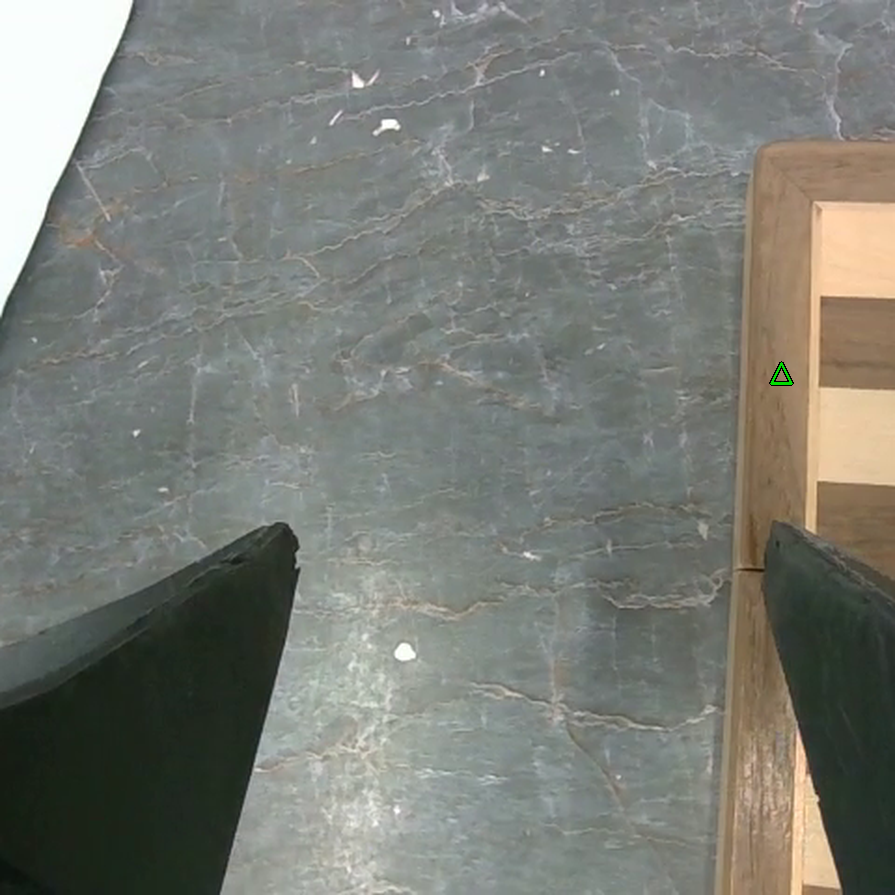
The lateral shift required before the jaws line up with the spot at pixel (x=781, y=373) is 3.1 in right.
